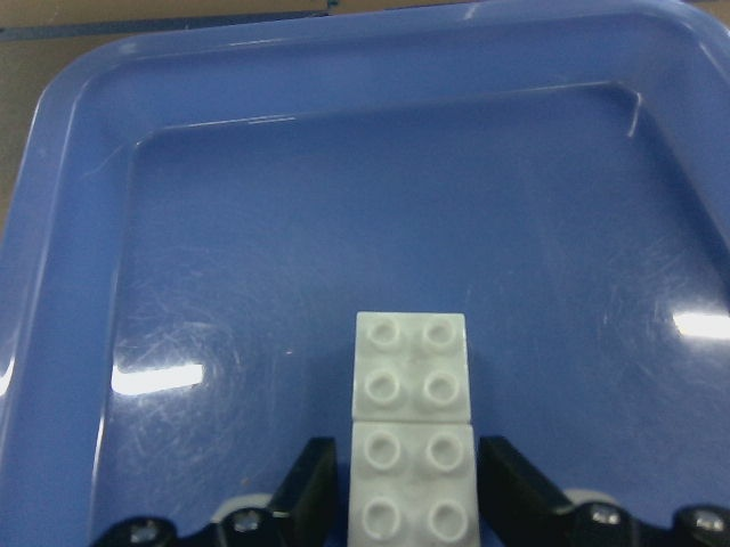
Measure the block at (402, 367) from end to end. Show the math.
Real span ~ 3.1 cm
Endpoints: (355, 367), (467, 367)
Span in pixels = 467 - 355 = 112 px
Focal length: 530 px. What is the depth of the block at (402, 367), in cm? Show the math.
Depth = focal length * real span / span in pixels = 530 * 3.1 / 112 = 14.7 cm
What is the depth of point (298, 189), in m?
0.208
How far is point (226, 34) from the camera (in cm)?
20.9
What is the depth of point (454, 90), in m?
0.229
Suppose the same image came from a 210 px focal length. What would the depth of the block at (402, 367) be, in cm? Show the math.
Depth = focal length * real span / span in pixels = 210 * 3.1 / 112 = 5.8 cm
